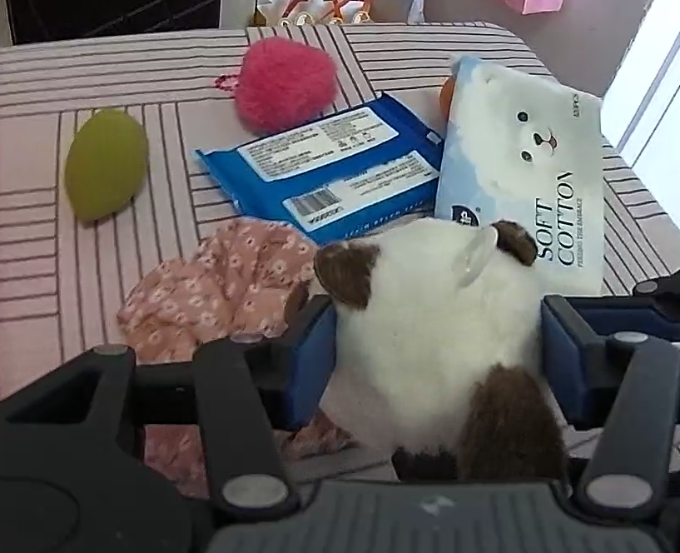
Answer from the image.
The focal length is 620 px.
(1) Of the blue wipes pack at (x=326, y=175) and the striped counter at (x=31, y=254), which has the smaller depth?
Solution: striped counter
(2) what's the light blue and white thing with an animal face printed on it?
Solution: it's a soft pack labelled "soft cotton", probably cotton tissues or wipes.
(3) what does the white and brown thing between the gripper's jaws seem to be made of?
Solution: it seems to be made of soft, furry plush fabric.
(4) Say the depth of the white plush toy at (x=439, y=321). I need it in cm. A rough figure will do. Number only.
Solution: 14
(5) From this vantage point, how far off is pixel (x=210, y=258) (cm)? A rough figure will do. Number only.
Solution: 26
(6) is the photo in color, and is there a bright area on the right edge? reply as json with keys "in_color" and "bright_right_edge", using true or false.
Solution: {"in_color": true, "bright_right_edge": true}
